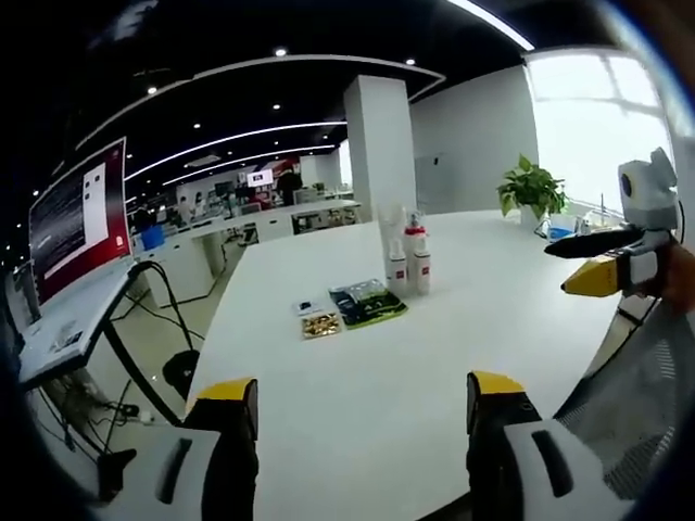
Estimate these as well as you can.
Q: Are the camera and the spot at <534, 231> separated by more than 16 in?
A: Yes.
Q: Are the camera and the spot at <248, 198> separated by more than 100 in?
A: Yes.
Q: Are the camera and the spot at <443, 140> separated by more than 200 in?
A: No.
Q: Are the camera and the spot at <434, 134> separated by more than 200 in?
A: No.
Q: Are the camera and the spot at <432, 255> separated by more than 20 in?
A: Yes.
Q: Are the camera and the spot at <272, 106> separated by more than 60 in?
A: Yes.
